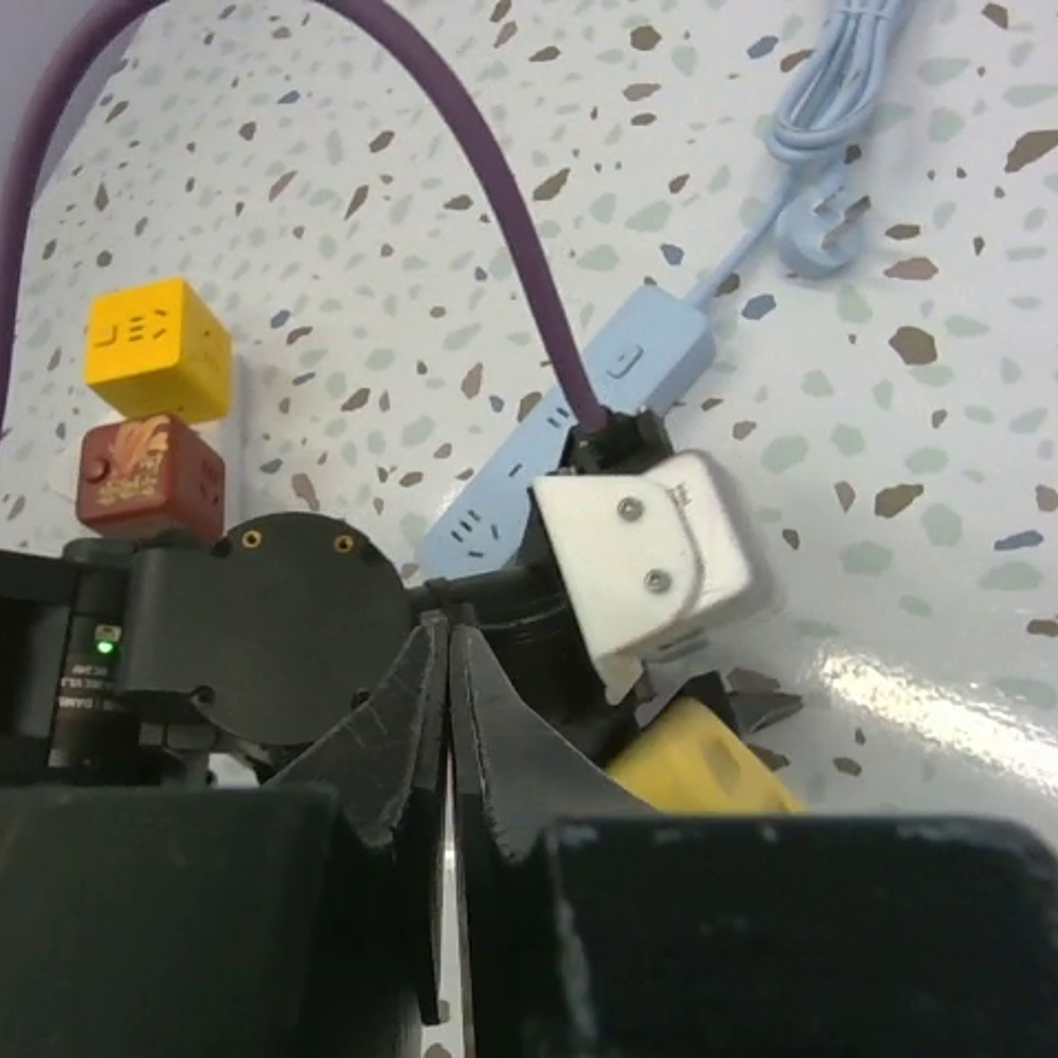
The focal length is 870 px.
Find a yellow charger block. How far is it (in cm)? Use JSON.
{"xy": [157, 347], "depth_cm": 45.7}
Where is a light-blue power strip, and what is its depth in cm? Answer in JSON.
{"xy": [651, 351], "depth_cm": 39.5}
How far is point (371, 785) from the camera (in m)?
0.08
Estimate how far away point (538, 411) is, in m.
0.41
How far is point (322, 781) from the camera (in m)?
0.08
